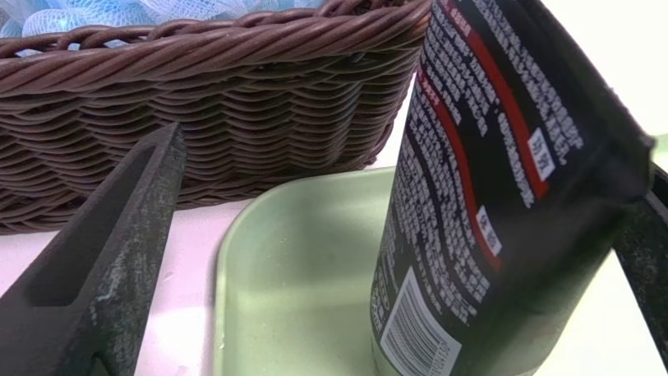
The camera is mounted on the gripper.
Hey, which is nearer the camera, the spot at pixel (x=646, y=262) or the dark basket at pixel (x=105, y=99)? the spot at pixel (x=646, y=262)
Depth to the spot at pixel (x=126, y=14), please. 17.0 centimetres
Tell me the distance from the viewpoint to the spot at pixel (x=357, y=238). 20.2 centimetres
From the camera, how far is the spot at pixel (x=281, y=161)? 19.8 centimetres
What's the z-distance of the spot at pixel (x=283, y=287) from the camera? 19.0 centimetres
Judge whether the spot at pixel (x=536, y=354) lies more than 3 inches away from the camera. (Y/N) Y
